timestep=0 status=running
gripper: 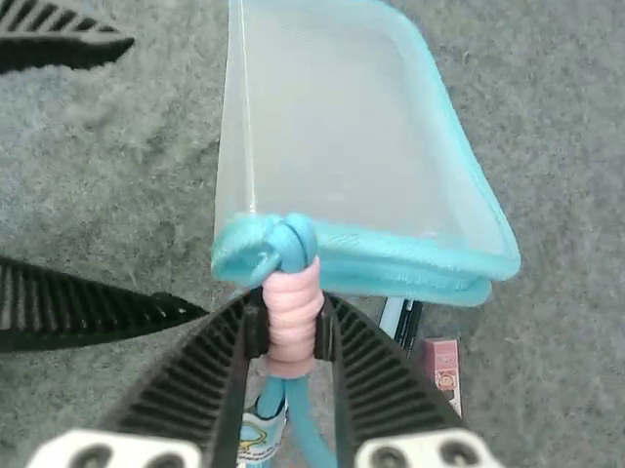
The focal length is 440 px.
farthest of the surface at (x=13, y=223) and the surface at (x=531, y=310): The surface at (x=531, y=310).
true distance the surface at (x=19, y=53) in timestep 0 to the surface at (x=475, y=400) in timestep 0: 30 centimeters.
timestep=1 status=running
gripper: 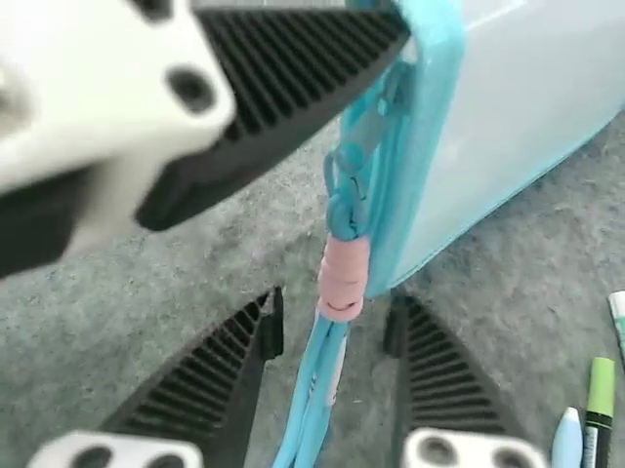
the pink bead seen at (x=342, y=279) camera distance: 14 centimeters.
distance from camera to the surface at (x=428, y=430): 8 centimeters.
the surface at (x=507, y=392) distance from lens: 20 centimeters.
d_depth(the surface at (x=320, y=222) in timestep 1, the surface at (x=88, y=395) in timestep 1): 4 centimeters.
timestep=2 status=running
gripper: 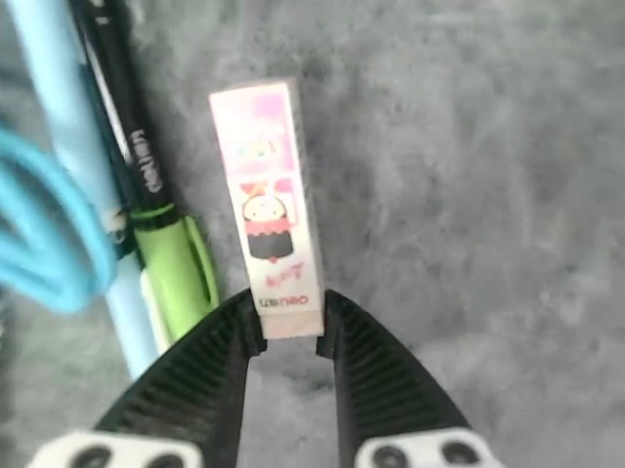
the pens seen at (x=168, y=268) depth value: 12 centimeters.
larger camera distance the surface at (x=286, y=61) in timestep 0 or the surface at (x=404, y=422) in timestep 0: The surface at (x=286, y=61) in timestep 0.
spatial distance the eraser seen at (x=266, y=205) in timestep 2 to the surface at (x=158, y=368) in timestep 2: 4 centimeters.
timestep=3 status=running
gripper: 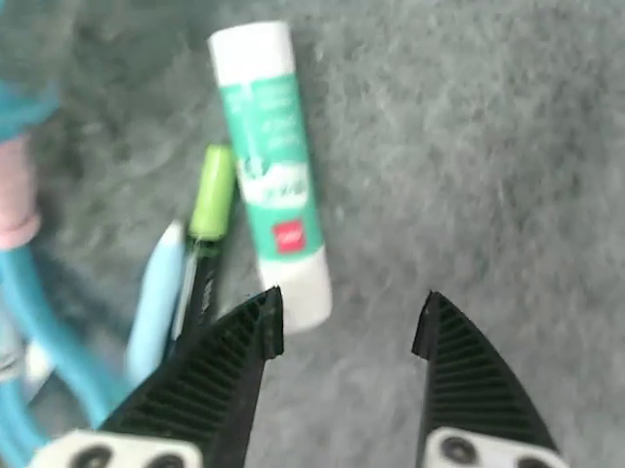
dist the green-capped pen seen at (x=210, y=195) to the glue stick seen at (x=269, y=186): 2 centimeters.
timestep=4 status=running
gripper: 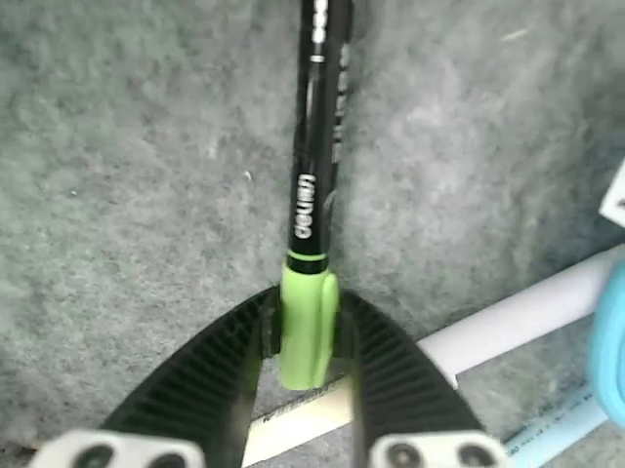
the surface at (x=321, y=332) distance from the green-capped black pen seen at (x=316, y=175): 4 centimeters.
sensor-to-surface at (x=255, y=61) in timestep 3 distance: 11 centimeters.
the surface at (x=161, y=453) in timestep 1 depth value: 7 centimeters.
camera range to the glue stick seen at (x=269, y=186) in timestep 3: 12 centimeters.
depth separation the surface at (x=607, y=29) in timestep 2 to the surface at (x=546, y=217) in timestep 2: 2 centimeters.
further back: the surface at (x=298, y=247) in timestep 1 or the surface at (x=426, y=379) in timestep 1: The surface at (x=298, y=247) in timestep 1.
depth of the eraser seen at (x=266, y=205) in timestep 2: 10 centimeters.
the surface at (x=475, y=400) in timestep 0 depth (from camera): 29 centimeters.
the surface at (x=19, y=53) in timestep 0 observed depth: 12 centimeters.
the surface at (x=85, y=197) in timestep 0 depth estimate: 26 centimeters.
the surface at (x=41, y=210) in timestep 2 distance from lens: 10 centimeters.
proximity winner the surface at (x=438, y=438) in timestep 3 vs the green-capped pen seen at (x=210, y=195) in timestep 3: The surface at (x=438, y=438) in timestep 3.
